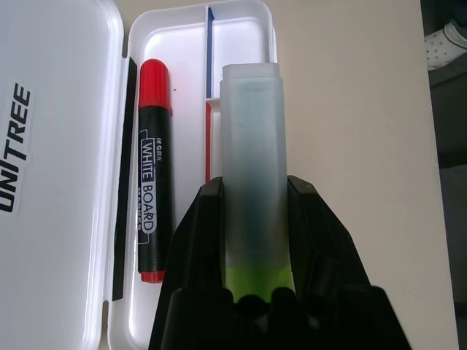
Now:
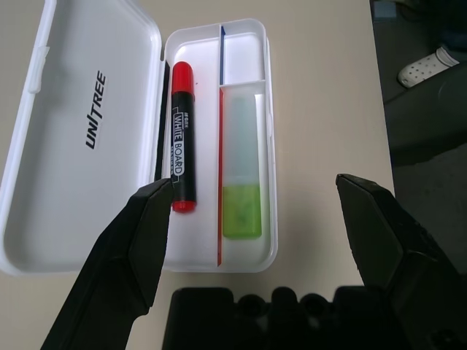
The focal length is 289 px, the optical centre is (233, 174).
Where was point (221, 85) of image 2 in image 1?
[208, 99]
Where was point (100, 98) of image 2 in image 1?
[21, 129]
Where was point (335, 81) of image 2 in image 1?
[368, 94]
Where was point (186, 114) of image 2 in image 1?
[159, 140]
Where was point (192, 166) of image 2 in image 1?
[168, 217]
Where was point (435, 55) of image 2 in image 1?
[442, 32]
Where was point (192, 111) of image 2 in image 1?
[168, 133]
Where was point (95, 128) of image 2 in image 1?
[13, 178]
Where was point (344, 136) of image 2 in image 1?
[379, 177]
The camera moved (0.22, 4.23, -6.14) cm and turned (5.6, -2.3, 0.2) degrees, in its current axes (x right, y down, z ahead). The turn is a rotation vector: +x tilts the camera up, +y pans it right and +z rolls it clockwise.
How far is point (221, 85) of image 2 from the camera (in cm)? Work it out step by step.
In image 1: (208, 99)
Lens distortion: small
With the camera's turn undone = (208, 99) rotated by (-5.6, 2.3, -0.2) degrees = (220, 129)
Disparity in y = 129 − 85 = 44 px
Pixels from centre = 129 − 174 = -45 px
Depth = (focal length × move down − pixels from centre × move ahead) / disparity = (289 × 4.23 − (-45) × (-6.14)) / 44 = (1222.47 − 276.3) / 44 = 946.17 / 44 = 21.5 cm
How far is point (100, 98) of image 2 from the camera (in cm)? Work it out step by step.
In image 1: (21, 129)
Lens distortion: small
With the camera's turn undone = (21, 129) rotated by (-5.6, 2.3, -0.2) degrees = (40, 159)
Disparity in y = 159 − 98 = 61 px
Pixels from centre = 159 − 174 = -15 px
Depth = (focal length × move down − pixels from centre × move ahead) / disparity = (289 × 4.23 − (-15) × (-6.14)) / 61 = (1222.47 − 92.1) / 61 = 1130.37 / 61 = 18.5 cm
